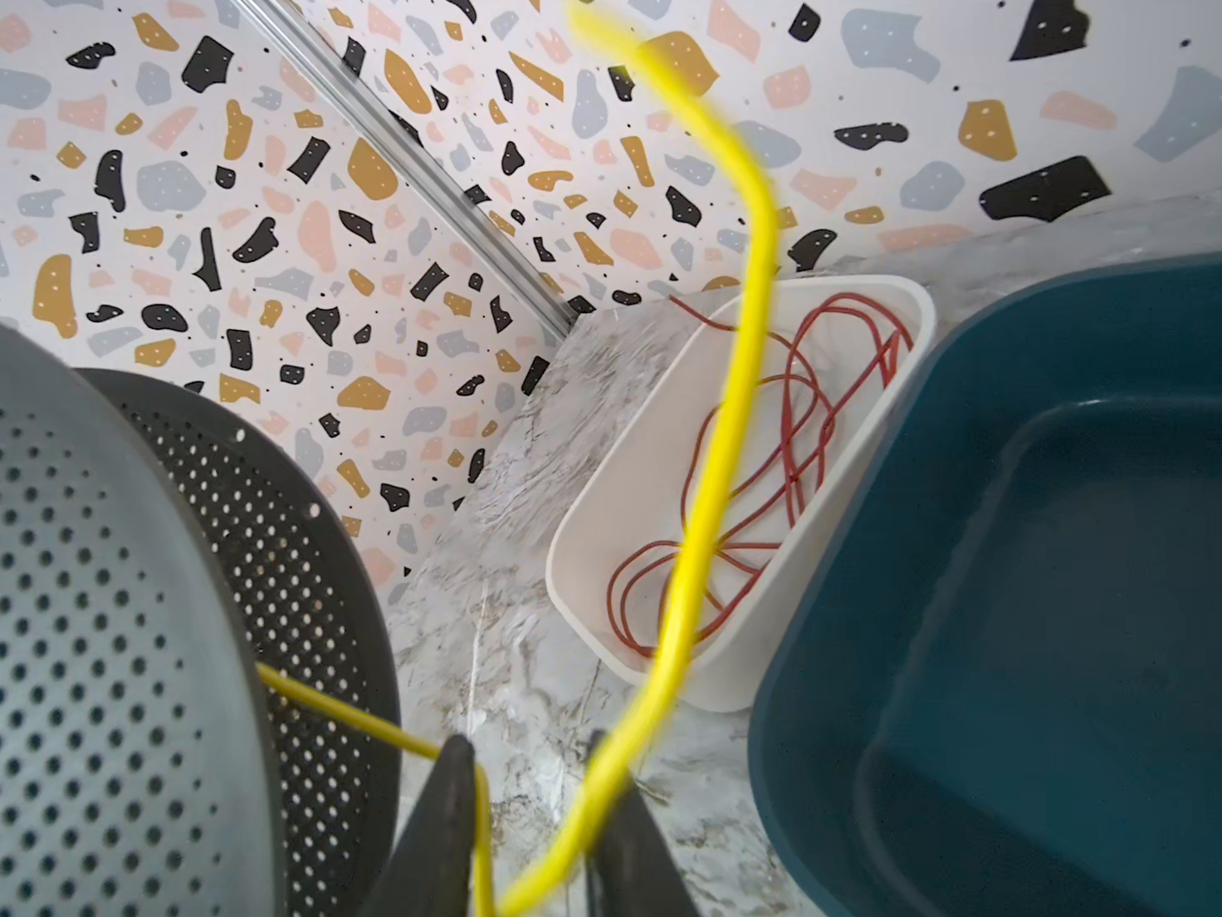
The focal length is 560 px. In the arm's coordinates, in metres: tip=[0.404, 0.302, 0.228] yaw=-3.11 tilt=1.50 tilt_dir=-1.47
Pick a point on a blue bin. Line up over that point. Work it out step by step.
Blue bin: pixel (1048, 712)
Where the gripper would land: below the picture
Offset right in the picture: about 0.078 m
Offset up in the picture: about 0.070 m
Picture right, in the arm's axes = (cos(yaw), sin(yaw)) = (cos(-3.11), sin(-3.11)) = (-1.000, -0.032)
Picture up, in the arm's axes = (-sin(yaw), cos(yaw)) = (0.032, -1.000)
Move = offset right * picture right + offset up * picture up = 0.078 * (-1.000, -0.032) + 0.070 * (0.032, -1.000) = (-0.076, -0.072) m
Target = tip + move = (0.404, 0.302) + (-0.076, -0.072) = (0.328, 0.230) m
Length of the move = sqrt((-0.076)^2 + (-0.072)^2) = 0.105 m
Lined up to begin with (within 0.02 m)? 0.105 >= 0.02, so no
